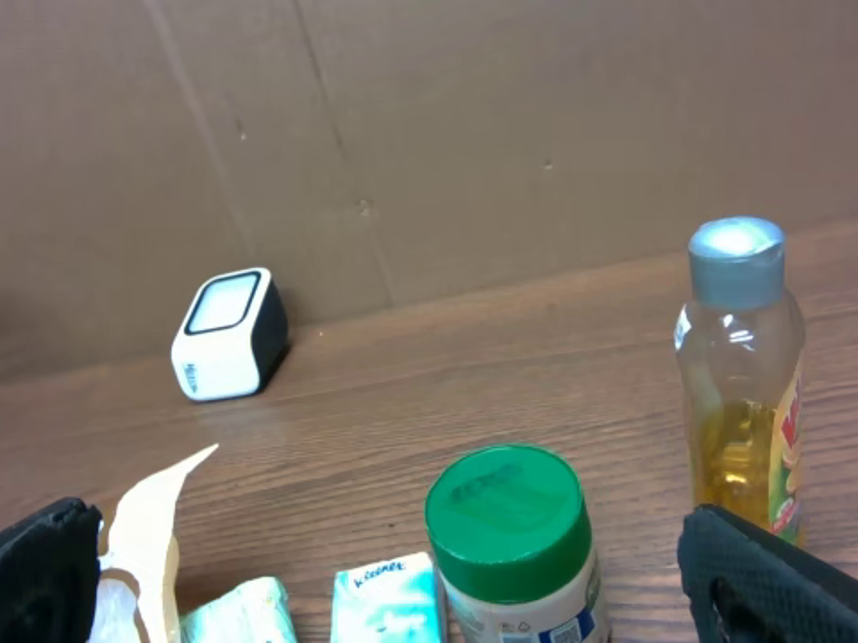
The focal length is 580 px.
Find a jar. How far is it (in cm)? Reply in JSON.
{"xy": [506, 511], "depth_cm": 23.1}
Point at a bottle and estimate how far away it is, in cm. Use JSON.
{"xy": [740, 336], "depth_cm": 21.1}
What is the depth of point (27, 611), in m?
0.078
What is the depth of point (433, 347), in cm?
54.7
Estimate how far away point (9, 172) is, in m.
0.667
